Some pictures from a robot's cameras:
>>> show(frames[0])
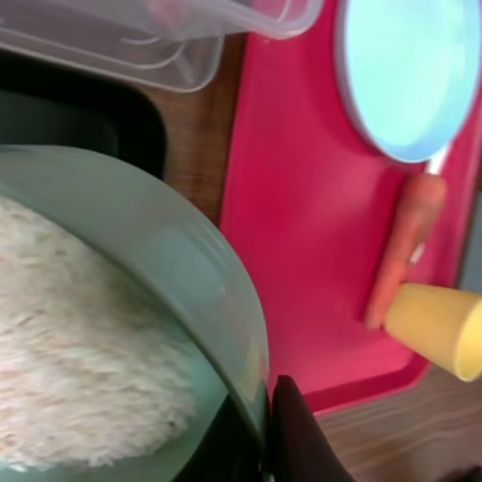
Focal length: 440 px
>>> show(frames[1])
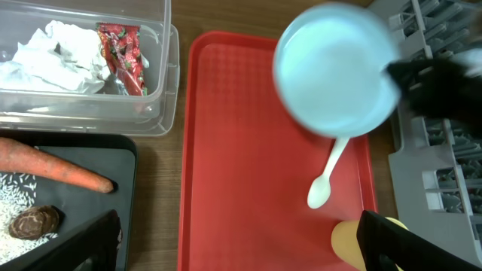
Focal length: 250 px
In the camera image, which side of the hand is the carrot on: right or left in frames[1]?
left
